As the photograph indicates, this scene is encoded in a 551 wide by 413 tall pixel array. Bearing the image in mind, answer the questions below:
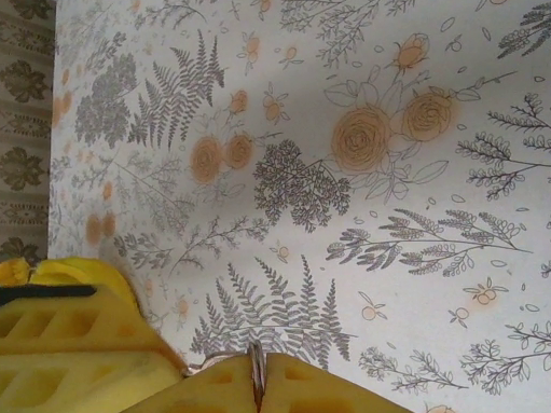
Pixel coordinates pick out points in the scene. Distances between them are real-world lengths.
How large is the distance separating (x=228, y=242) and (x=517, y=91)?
21.4 cm

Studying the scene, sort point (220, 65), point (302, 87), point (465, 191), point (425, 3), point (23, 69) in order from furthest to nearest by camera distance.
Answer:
1. point (23, 69)
2. point (220, 65)
3. point (302, 87)
4. point (425, 3)
5. point (465, 191)

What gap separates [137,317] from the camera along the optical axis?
0.106 metres

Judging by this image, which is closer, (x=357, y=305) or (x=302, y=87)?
(x=357, y=305)

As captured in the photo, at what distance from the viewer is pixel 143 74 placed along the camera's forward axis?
43.7cm

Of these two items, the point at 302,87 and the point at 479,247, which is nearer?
the point at 479,247

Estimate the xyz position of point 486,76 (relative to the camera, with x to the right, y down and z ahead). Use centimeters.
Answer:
(10.5, -6.5, 21.6)

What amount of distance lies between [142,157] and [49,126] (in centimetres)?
35.9

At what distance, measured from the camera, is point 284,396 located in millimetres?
71

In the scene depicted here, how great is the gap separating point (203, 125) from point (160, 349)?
0.289 meters

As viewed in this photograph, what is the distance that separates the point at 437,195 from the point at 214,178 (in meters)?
0.184

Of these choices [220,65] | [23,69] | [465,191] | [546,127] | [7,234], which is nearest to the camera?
[546,127]

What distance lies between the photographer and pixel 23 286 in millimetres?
120

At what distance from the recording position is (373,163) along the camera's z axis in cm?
25.3

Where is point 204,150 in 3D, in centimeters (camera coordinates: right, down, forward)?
(-6.1, -4.8, 36.0)

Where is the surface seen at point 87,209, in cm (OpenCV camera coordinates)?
(-23.0, 0.4, 50.3)

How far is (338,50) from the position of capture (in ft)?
0.907

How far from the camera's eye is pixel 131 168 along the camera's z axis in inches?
17.36

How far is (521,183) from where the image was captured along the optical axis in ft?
0.662

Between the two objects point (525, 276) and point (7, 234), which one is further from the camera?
point (7, 234)

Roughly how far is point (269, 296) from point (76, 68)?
449mm

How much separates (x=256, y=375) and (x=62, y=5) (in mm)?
697

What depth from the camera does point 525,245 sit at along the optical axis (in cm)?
19.9
